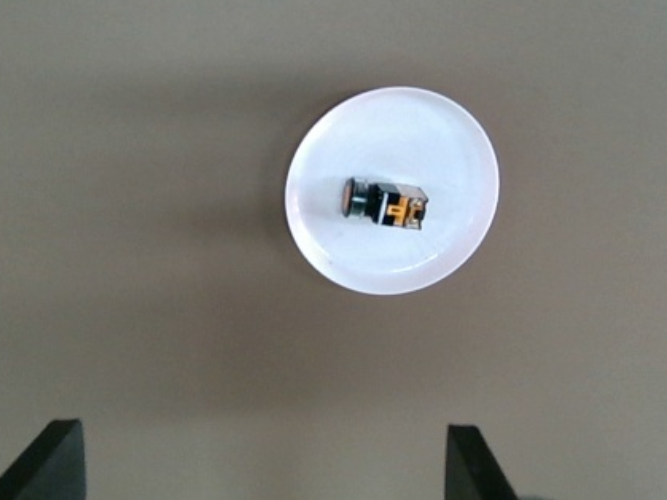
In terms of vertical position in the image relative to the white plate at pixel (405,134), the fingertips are further down.
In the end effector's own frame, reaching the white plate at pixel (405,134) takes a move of 3.7 inches to the right, 3.4 inches up and 14.6 inches forward.
